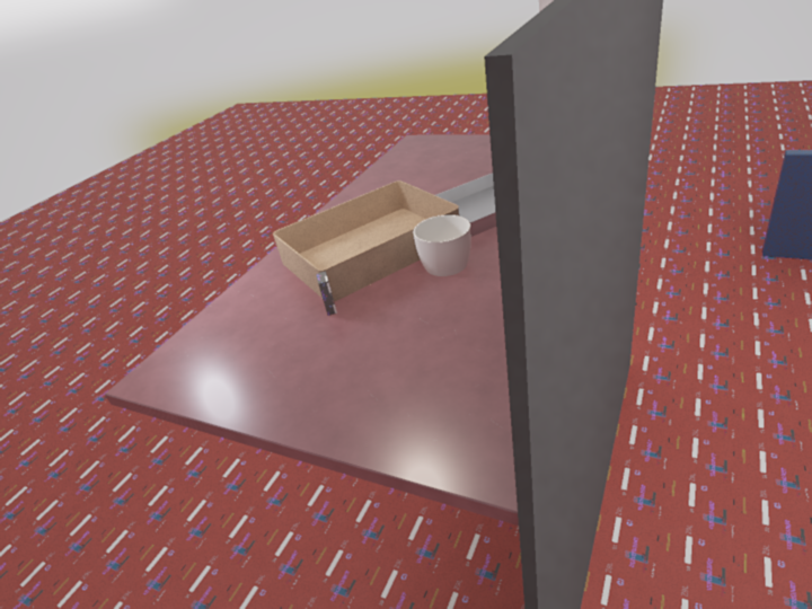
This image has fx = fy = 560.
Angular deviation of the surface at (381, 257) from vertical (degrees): 0
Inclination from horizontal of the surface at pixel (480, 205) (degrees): 0
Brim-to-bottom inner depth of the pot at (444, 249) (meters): 0.09
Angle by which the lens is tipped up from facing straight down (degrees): 56
